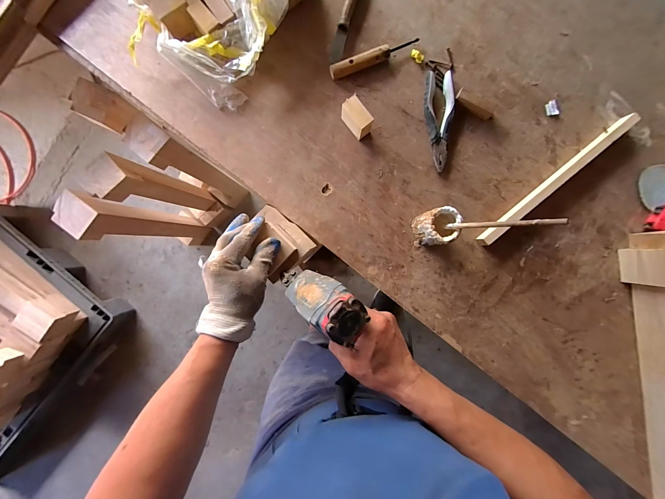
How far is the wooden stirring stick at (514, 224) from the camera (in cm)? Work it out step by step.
Opposite edges: (444, 227), (569, 221)
True size parallel to the image plane ≈ 19.7 cm
Size in pixels = √((569 − 444)² + (227 − 221)²) = 125 px
Focal length ≈ 280 px
Distance = focal length × true size / size in pixels = 280 × 19.7 / 125 = 44.1 cm
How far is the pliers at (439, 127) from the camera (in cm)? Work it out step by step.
Opposite edges: (436, 72), (436, 171)
True size parallel to the image plane ≈ 19.7 cm
Size in pixels = 171 − 72 = 99 px
Distance = focal length × true size / size in pixels = 280 × 19.7 / 99 = 55.7 cm
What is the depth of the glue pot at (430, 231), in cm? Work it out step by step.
Opposite edges: (411, 223), (461, 223)
True size parallel to the image plane ≈ 9.7 cm
Size in pixels = 461 − 411 = 50 px
Distance = focal length × true size / size in pixels = 280 × 9.7 / 50 = 54.3 cm
